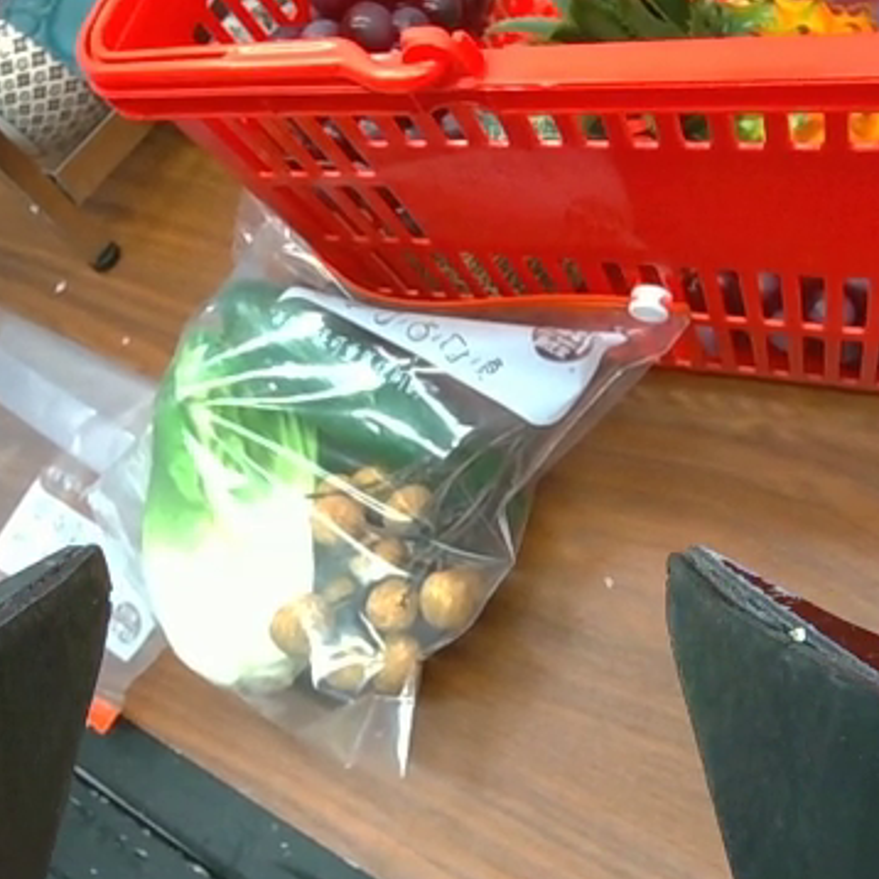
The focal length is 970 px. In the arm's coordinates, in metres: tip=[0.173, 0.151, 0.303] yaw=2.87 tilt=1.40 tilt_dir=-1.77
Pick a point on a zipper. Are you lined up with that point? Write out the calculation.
Zipper: pixel (445, 310)
Spot straight below the gripper: (668, 820)
Error right in the picture ~ -0.050 m
Error up in the picture ~ 0.194 m
Picture right, in the arm's axes = (cos(yaw), sin(yaw)) = (cos(2.87), sin(2.87)) = (-0.963, 0.268)
Picture up, in the arm's axes = (-sin(yaw), cos(yaw)) = (-0.268, -0.963)
Move = error right * picture right + error up * picture up = -0.050 * (-0.963, 0.268) + 0.194 * (-0.268, -0.963) = (-0.004, -0.200) m
Goal = tip + move = (0.173, 0.151) + (-0.004, -0.200) = (0.169, -0.049) m
Distance to move = sqrt((-0.004)**2 + (-0.200)**2) = 0.200 m
Lined up (within 0.02 m)? 0.200 >= 0.02, so no
